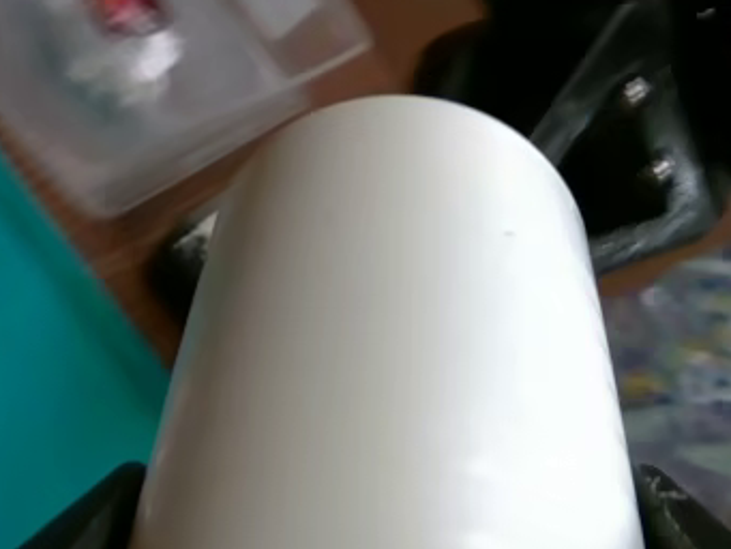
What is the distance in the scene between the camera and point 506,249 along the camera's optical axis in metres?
0.088

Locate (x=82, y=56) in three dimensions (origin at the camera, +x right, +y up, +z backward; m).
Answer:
(-0.164, 0.126, -0.403)

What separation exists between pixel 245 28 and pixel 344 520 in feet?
2.147

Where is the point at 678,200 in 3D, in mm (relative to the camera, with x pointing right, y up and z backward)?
(76, 18, -165)

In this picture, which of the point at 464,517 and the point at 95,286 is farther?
the point at 95,286

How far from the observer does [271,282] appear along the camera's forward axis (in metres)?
0.085

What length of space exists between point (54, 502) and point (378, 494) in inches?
12.86

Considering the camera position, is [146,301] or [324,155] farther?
[146,301]

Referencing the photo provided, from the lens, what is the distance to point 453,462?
6.8 centimetres

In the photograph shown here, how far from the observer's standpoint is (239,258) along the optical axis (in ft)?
0.303

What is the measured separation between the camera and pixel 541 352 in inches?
3.17

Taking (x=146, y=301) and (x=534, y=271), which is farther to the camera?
(x=146, y=301)

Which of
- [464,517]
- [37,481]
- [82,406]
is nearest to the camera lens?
[464,517]

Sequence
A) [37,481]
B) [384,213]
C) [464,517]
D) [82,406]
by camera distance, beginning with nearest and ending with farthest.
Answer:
[464,517] < [384,213] < [37,481] < [82,406]

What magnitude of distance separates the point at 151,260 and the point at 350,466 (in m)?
0.412

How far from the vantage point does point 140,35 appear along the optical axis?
1.511ft

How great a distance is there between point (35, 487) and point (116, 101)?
223mm

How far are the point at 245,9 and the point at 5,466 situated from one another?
1.536ft

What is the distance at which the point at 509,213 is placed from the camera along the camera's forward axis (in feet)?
0.301

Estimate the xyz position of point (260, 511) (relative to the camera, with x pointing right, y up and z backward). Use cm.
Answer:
(-1.0, -2.3, -6.7)

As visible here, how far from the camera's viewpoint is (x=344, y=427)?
7.0cm

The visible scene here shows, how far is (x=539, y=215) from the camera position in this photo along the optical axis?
9.6 centimetres
